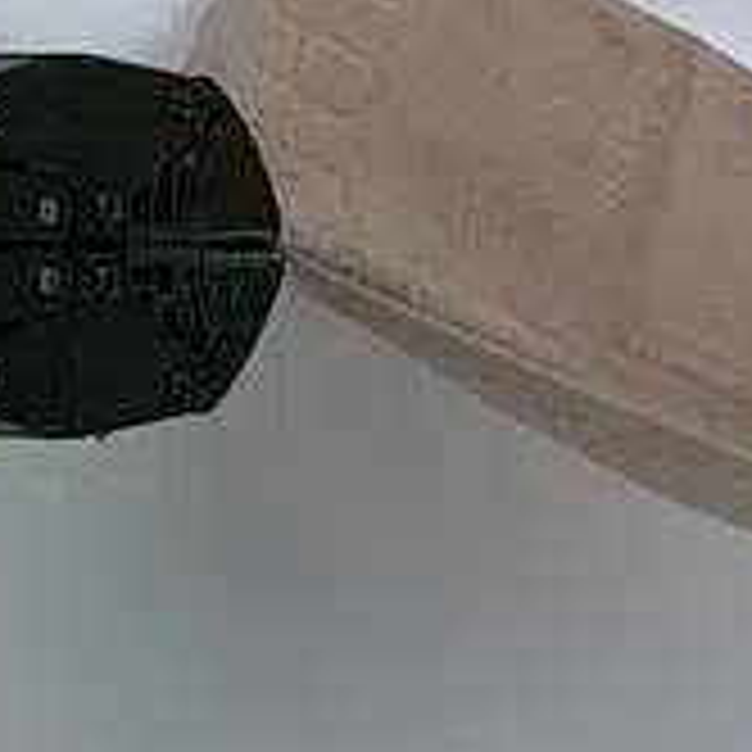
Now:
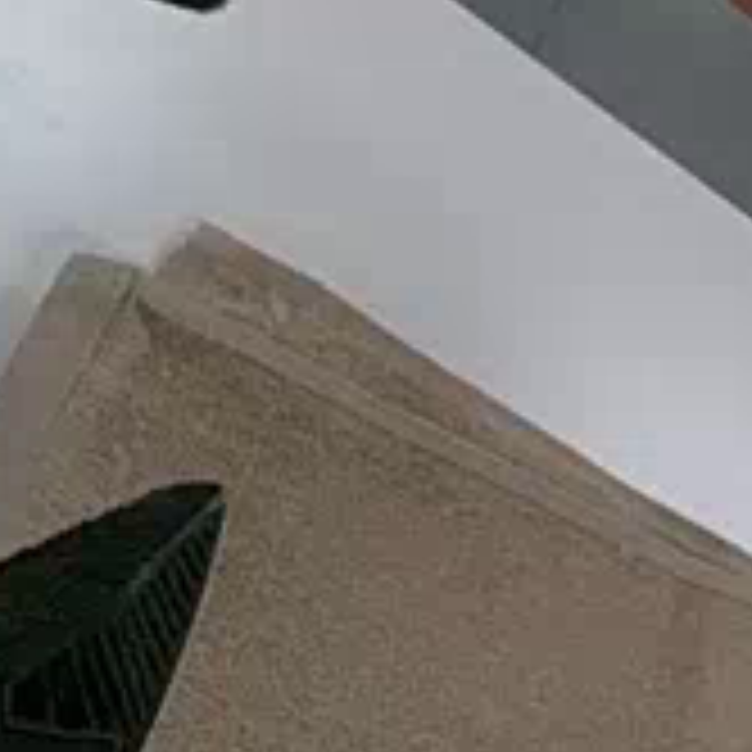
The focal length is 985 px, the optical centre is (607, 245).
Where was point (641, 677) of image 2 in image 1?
[666, 71]
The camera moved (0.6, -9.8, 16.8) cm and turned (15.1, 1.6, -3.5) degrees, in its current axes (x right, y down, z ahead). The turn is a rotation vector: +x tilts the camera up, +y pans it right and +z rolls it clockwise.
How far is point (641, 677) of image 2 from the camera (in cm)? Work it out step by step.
Same point in image 1: (666, 71)
Lens distortion: small
Without the rotation = (666, 71) rotated by (-15.1, -1.6, 3.5) degrees = (640, 336)
Disparity in y = 336 − 677 = -341 px
Pixels from centre = 336 − 245 = 91 px
Depth = (focal length × move down − pixels from centre × move ahead) / disparity = (985 × (-9.8) − 91 × 16.8) / (-341) = (-9653 − 1528.8) / (-341) = -11181.8 / (-341) = 32.8 cm
